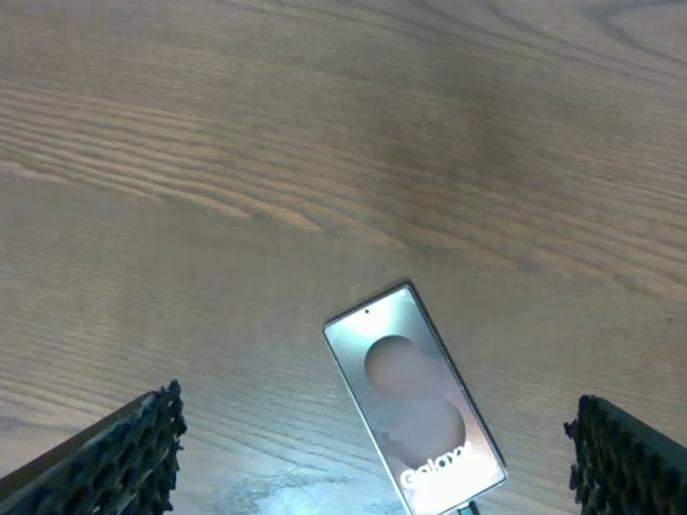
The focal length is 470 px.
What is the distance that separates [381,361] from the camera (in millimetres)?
357

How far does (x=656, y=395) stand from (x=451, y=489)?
17.6 centimetres

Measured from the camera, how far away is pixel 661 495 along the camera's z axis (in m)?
0.063

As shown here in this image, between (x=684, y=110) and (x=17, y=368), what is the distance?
59.7 cm

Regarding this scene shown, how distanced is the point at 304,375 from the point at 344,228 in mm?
122

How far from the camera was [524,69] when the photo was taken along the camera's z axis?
40.0 centimetres

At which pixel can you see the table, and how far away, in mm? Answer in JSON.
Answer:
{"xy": [355, 129], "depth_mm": 402}

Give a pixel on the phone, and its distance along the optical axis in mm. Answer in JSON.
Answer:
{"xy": [415, 404], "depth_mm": 350}

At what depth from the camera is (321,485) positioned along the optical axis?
0.351 m

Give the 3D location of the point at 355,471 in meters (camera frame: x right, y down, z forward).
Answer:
(0.010, 0.162, 0.350)

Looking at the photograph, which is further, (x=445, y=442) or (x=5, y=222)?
(x=5, y=222)

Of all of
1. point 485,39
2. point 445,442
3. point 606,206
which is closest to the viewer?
point 445,442

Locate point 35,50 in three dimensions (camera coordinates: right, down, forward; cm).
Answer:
(-27.7, -18.6, 44.3)

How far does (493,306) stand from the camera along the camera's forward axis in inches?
14.32

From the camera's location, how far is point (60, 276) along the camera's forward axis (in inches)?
15.74

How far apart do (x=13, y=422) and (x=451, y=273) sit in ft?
1.182

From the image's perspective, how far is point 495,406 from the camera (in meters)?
0.349

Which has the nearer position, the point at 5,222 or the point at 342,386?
the point at 342,386

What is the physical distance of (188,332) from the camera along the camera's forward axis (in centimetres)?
38.2
